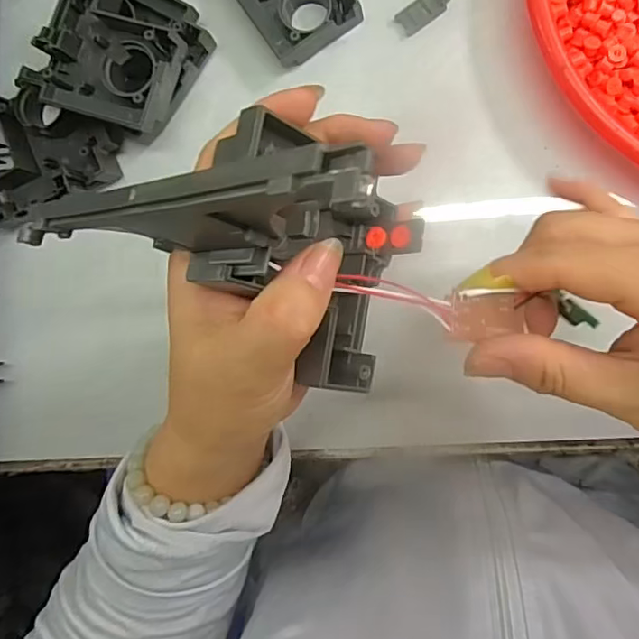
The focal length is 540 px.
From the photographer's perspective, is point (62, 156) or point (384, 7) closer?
point (384, 7)

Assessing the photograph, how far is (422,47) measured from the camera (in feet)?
0.96

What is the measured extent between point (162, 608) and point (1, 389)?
0.559 ft

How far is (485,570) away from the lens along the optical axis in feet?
0.75

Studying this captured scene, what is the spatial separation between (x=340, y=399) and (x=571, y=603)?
0.478 ft

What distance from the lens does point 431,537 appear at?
0.26 meters

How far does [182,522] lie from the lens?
236 millimetres

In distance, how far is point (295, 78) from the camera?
0.31 meters

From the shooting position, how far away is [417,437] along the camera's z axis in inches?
12.41

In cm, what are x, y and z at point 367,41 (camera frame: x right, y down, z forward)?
(3.0, -16.7, 29.7)

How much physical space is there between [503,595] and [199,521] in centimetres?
12.1

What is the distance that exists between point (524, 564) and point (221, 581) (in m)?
0.14

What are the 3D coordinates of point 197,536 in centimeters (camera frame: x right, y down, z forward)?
(-4.6, 8.4, 24.1)

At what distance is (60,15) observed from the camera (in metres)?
0.30

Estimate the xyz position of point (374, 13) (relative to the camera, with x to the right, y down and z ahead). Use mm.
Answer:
(33, -183, 293)

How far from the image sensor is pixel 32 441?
371 mm

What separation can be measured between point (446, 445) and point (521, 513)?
6.2cm

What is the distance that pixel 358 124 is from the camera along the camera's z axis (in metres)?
0.18
